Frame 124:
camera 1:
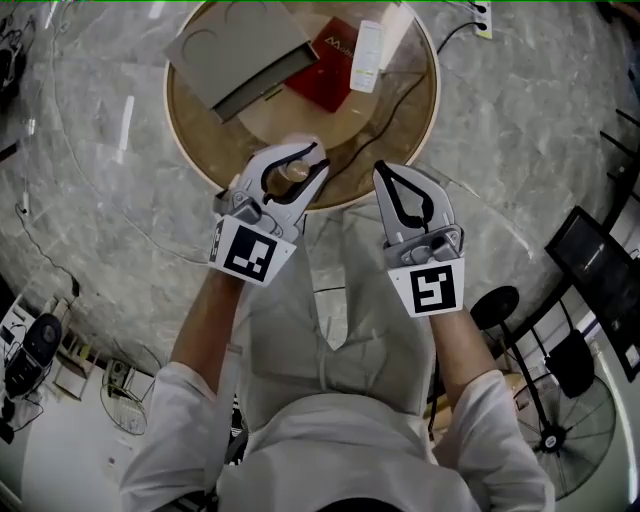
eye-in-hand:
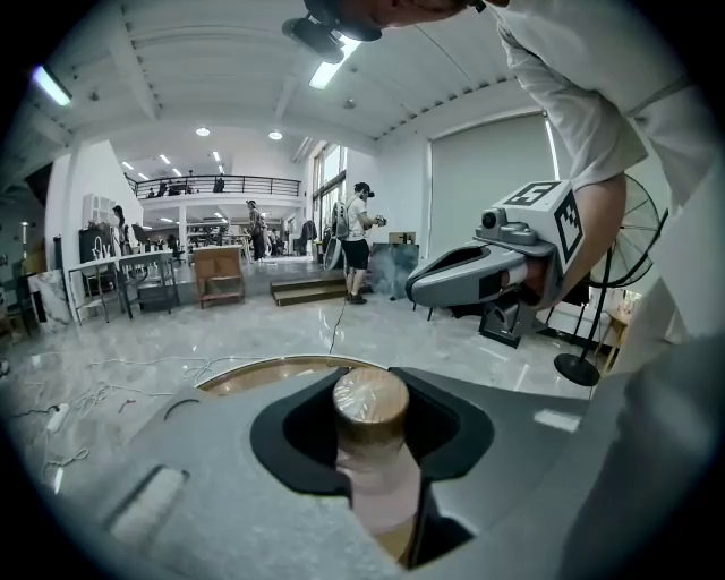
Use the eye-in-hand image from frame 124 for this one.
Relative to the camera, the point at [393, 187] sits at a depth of 280 cm.
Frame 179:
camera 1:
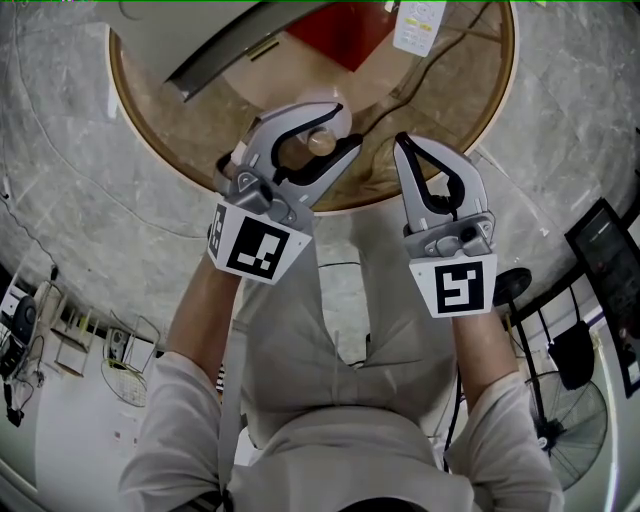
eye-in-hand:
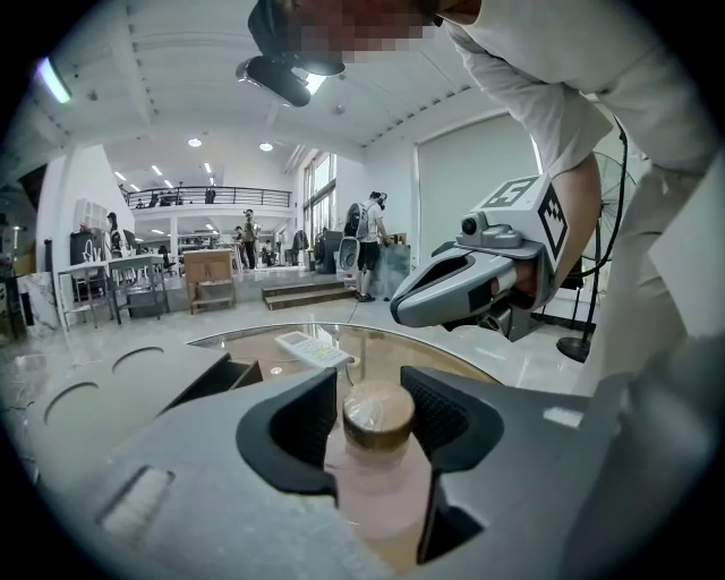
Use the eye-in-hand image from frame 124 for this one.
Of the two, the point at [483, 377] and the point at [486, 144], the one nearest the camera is the point at [483, 377].
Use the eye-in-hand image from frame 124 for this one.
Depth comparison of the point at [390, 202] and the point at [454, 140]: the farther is the point at [390, 202].
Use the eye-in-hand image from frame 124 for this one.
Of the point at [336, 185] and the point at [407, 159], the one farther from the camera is the point at [336, 185].
